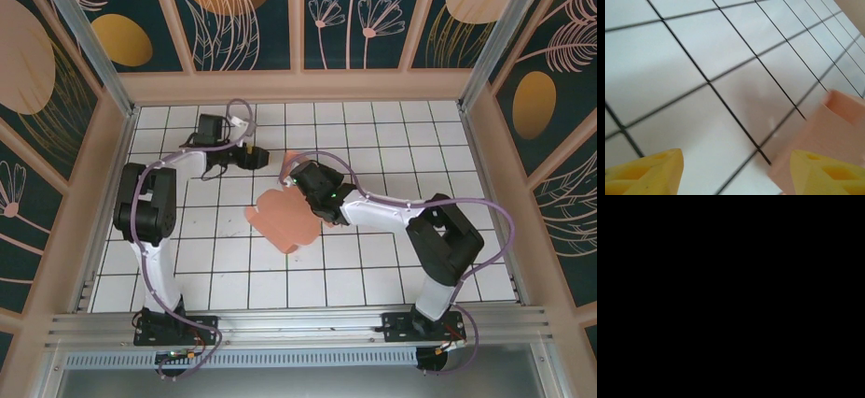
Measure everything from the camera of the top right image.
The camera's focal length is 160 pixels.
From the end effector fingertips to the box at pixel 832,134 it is 94mm.
